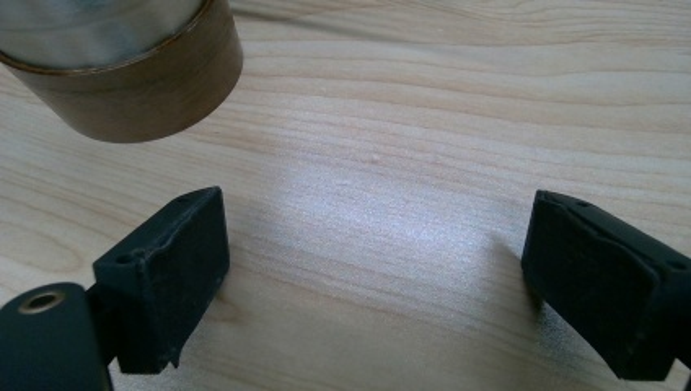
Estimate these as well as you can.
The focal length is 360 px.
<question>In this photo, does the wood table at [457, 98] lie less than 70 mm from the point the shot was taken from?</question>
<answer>No</answer>
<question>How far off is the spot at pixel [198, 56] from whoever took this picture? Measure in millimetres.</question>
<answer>108 mm</answer>
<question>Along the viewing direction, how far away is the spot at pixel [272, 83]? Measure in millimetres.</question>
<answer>131 mm</answer>
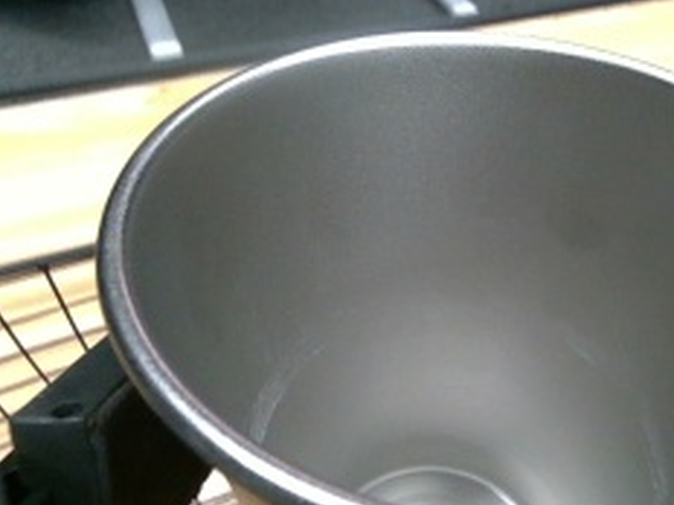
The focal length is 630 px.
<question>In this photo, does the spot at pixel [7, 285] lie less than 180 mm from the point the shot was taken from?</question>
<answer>No</answer>
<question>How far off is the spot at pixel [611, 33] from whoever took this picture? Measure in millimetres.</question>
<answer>375 mm</answer>
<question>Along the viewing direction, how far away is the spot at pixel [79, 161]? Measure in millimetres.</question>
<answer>285 mm</answer>
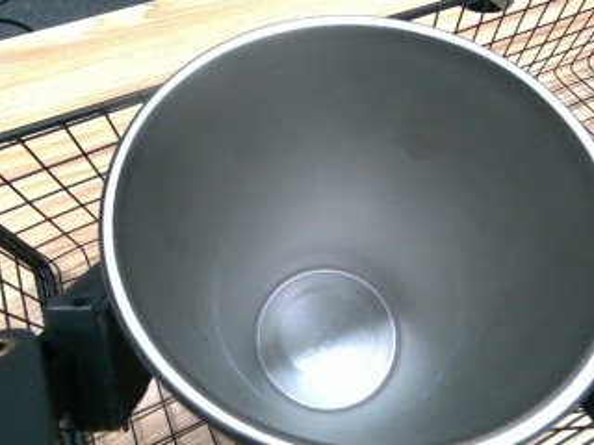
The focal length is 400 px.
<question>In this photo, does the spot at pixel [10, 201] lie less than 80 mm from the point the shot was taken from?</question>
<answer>No</answer>
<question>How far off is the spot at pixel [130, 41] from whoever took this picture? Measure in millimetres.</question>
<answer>257 mm</answer>
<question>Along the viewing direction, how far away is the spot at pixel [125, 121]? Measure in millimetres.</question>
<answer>224 mm</answer>
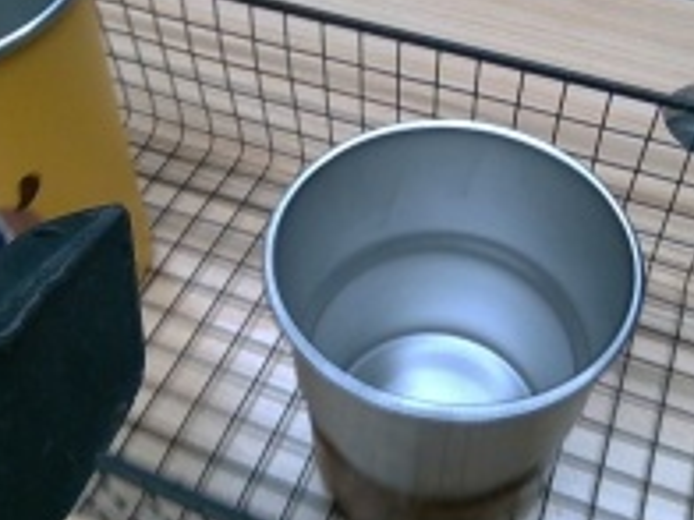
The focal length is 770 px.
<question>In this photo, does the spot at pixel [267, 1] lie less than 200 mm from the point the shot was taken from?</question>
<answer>No</answer>
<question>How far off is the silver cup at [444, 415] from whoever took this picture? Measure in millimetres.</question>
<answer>137 mm</answer>
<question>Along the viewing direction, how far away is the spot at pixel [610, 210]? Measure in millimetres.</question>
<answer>169 mm</answer>
